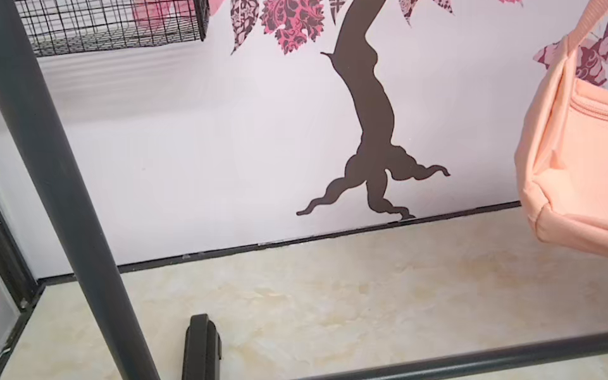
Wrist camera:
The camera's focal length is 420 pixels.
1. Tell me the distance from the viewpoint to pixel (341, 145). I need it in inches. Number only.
26.1
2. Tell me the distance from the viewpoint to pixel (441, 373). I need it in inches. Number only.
17.7
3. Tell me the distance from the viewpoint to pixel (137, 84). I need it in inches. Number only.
22.0
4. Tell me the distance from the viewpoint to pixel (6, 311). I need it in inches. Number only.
23.2
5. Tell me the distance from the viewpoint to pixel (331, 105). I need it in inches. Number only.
25.0
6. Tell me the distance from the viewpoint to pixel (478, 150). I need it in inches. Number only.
28.3
